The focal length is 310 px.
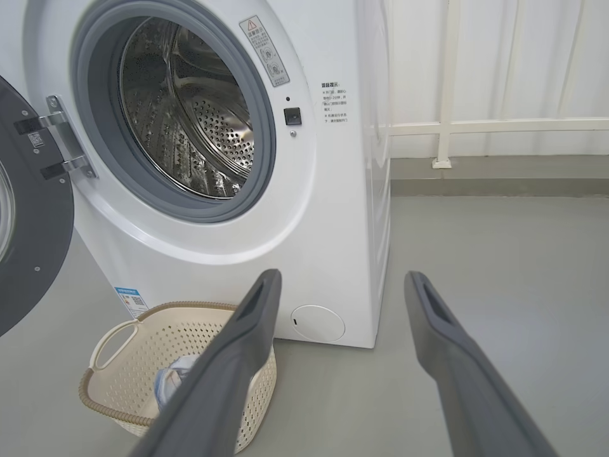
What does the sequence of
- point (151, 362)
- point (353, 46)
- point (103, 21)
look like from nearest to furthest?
point (353, 46), point (103, 21), point (151, 362)

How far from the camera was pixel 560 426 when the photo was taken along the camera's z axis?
413 mm

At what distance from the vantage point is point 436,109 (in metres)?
1.056

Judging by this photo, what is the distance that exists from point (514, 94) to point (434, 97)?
266mm

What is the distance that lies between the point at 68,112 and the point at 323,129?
41.5 centimetres

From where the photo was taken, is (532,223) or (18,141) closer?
(18,141)

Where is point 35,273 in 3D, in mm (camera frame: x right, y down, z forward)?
(-416, 70, 504)

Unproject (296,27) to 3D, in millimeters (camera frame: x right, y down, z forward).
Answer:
(-9, -220, 340)

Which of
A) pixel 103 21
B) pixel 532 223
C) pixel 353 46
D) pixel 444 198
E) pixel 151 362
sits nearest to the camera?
pixel 353 46

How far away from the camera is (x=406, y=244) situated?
879mm

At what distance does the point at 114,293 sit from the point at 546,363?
1036 mm

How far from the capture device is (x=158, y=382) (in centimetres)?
55.2

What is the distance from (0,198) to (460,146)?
1.293 m

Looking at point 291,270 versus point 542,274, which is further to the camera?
point 542,274

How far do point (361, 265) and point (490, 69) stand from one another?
3.026 ft

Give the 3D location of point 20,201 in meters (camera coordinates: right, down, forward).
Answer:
(-0.411, -0.039, 0.471)

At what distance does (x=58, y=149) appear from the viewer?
1.681 feet

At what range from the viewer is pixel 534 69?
0.926 metres

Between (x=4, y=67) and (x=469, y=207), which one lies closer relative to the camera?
(x=4, y=67)

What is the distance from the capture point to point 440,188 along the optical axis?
3.543ft

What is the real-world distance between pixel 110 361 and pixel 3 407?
322mm

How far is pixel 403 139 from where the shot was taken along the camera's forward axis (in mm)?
1176

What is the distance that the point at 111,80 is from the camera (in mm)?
499
